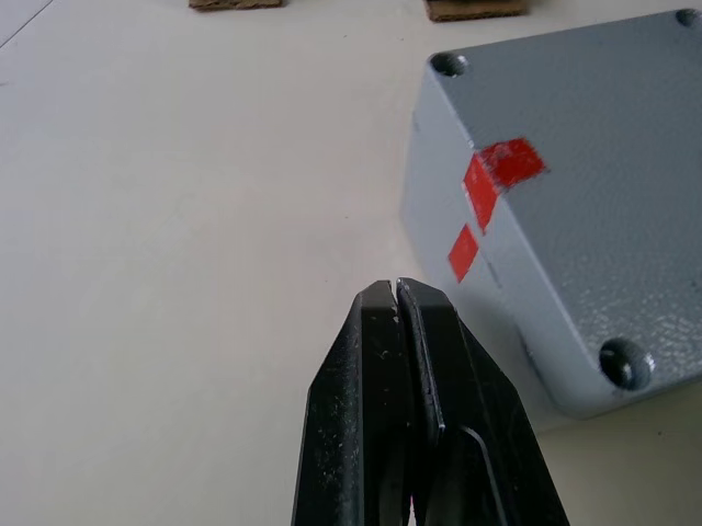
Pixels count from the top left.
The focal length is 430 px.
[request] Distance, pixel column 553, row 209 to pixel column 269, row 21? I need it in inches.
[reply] 6.6
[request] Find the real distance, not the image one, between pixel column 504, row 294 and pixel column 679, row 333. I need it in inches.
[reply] 1.1
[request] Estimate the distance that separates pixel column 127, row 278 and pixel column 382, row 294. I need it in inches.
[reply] 3.3
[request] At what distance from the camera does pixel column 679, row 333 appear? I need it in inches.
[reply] 2.6
